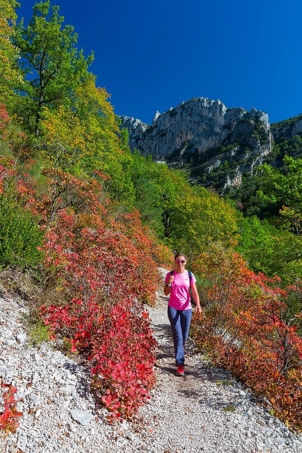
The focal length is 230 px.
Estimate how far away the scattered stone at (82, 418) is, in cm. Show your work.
Edges: (71, 416), (92, 416)
True size ≈ 21.8 cm
Size in pixels = 92 − 71 = 21 px
Depth = focal length × true size / size in pixels = 230 × 21.8 / 21 = 238.8 cm
